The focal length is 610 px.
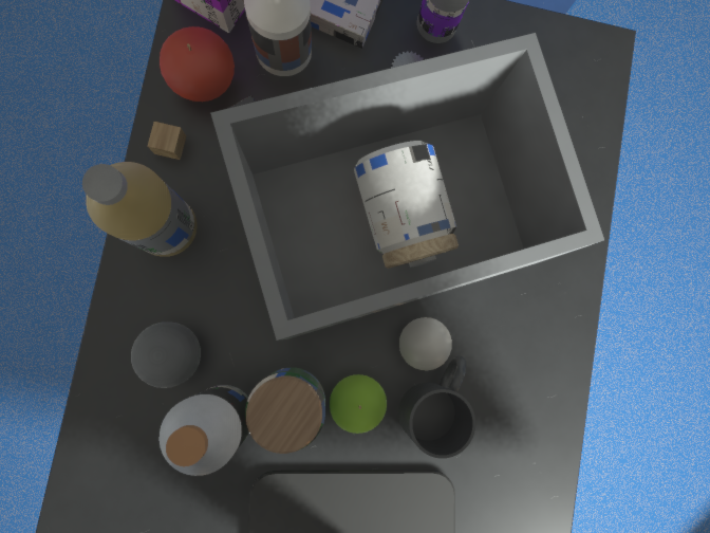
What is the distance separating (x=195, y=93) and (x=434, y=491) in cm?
49.4

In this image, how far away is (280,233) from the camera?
68.6 centimetres

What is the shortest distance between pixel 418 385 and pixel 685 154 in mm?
1247

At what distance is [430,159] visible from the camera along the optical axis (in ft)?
1.867

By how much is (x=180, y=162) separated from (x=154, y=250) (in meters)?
0.118

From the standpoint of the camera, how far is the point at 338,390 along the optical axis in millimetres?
630

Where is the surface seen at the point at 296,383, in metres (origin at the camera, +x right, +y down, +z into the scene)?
(-0.053, 0.106, 0.560)

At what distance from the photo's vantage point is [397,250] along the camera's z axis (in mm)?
566

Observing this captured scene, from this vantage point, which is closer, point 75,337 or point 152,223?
point 152,223

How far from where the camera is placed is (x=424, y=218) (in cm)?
55.4

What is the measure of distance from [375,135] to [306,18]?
0.140 metres

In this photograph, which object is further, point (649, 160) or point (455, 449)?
point (649, 160)

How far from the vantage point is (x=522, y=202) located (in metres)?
0.662

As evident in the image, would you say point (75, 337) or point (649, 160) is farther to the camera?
point (649, 160)

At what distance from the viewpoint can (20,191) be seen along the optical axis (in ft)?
4.723

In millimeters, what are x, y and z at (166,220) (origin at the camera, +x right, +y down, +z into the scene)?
(-171, -42, 568)

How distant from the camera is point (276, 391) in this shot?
1.830 ft
